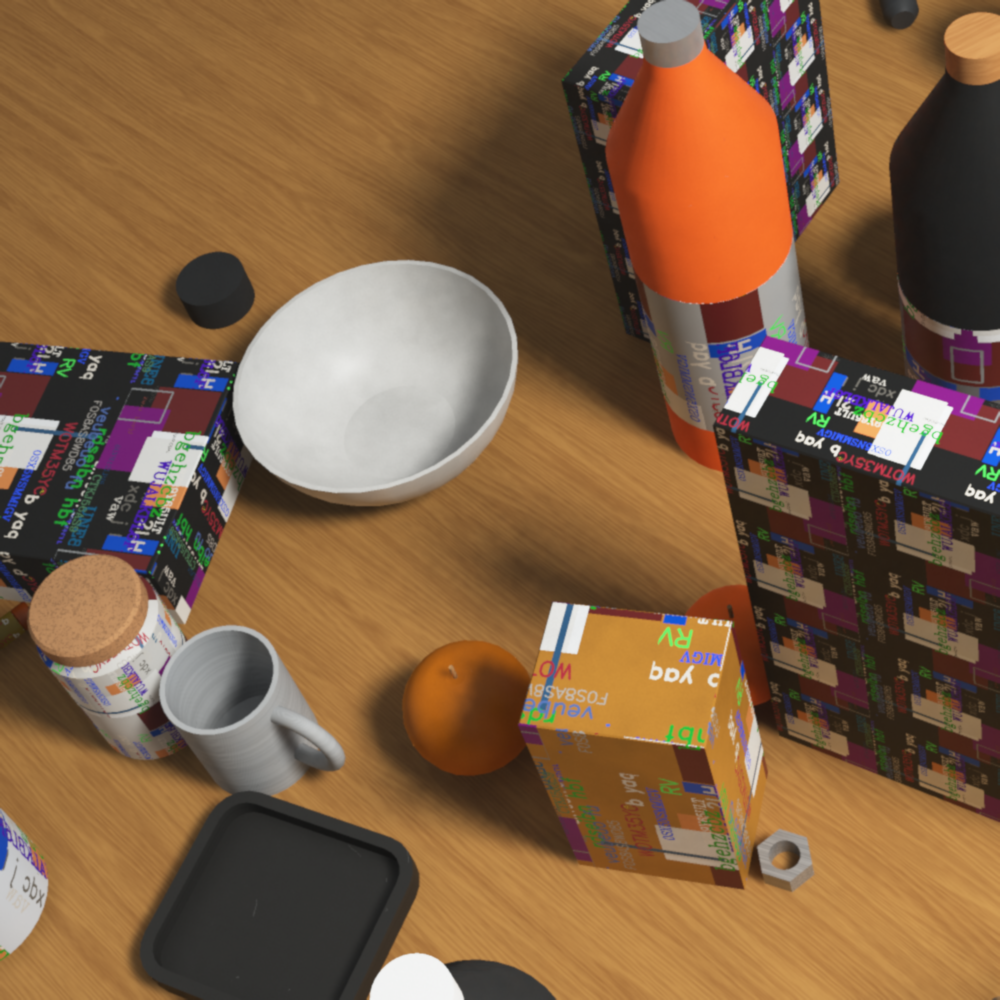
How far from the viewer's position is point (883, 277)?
1.215 m

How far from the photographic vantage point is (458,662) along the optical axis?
3.416 ft

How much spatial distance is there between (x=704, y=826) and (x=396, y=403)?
0.397 m

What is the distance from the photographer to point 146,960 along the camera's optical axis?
103.9 centimetres

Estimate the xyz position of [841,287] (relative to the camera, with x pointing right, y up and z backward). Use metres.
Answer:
(0.213, 0.132, -1.217)

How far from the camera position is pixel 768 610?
3.077ft

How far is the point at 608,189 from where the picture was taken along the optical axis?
111.6cm

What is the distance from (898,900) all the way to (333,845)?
0.996 feet

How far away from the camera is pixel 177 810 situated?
110.5cm

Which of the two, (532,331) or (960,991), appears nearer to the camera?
(960,991)

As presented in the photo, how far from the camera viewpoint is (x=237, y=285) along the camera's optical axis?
51.07 inches

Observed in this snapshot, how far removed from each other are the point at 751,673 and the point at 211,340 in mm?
476

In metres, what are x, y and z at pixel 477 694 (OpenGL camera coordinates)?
(-0.012, -0.102, -1.029)

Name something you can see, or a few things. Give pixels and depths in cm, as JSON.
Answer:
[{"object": "nut", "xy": [780, 846], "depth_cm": 100.6}, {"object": "tray", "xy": [279, 906], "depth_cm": 105.3}]

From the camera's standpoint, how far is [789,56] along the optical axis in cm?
114.0

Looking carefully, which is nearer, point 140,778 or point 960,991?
point 960,991

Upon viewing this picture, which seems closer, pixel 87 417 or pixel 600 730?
pixel 600 730

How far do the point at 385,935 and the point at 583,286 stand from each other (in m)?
0.455
